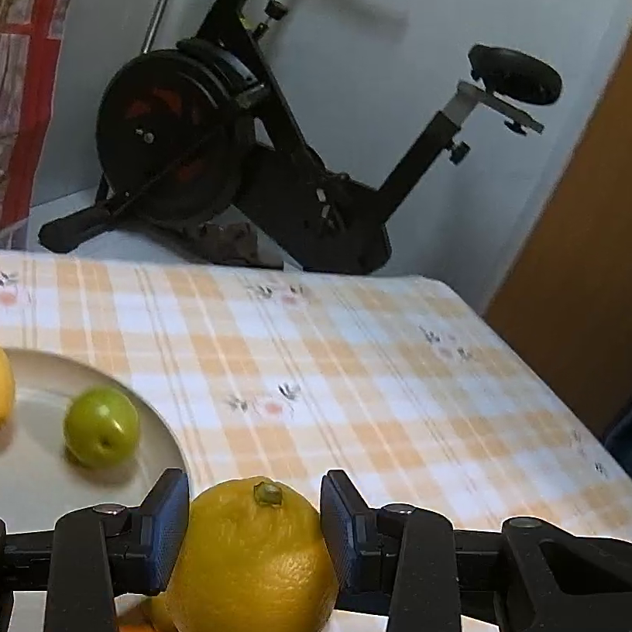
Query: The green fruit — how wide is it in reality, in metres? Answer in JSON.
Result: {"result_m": 0.043}
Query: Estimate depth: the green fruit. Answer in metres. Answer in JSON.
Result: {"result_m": 0.311}
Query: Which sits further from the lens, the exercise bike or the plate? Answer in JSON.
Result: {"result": "exercise bike"}
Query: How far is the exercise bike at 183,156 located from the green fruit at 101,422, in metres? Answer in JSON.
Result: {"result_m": 1.187}
